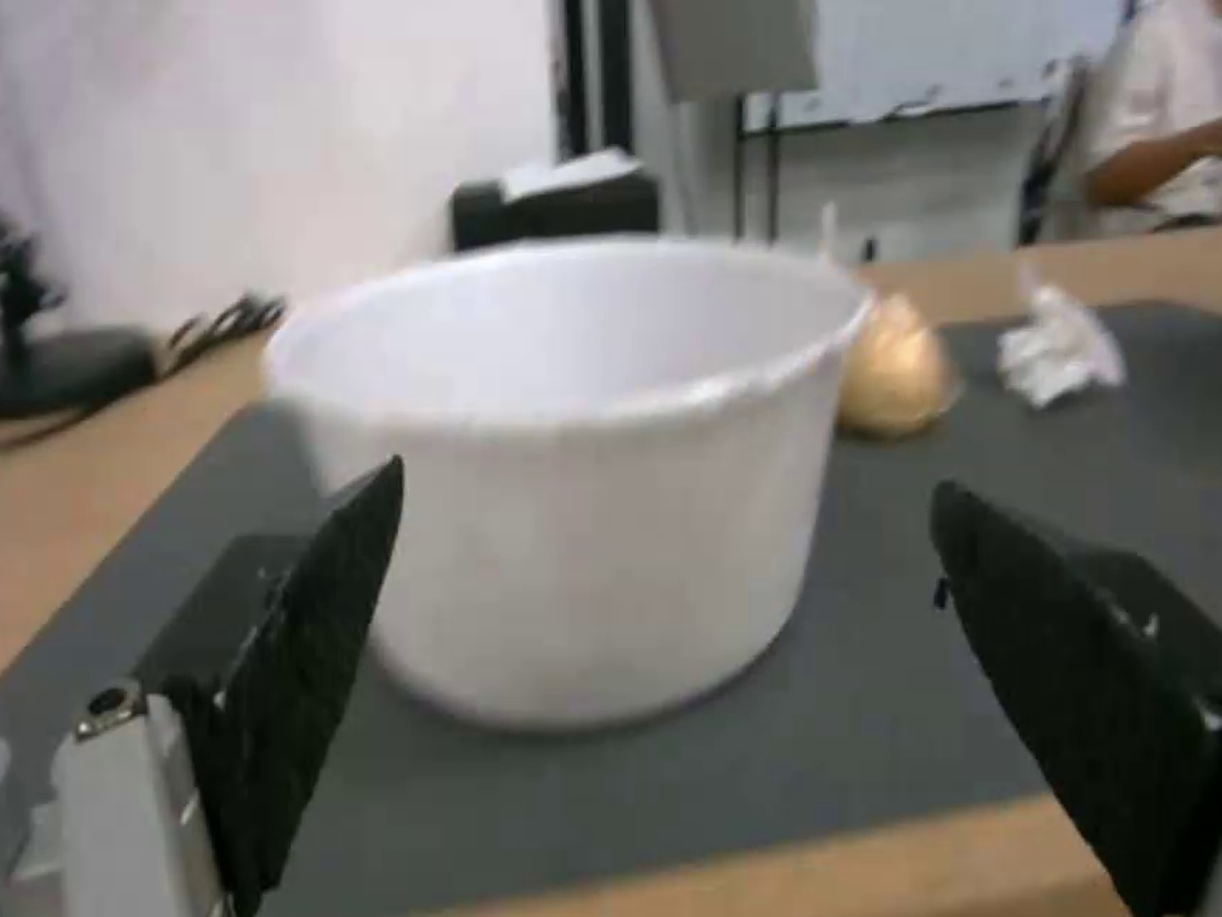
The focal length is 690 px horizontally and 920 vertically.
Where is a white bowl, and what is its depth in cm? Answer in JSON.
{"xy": [570, 459], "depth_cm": 19.1}
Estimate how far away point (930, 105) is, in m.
2.938
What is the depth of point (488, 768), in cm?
23.7
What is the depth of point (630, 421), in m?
0.186
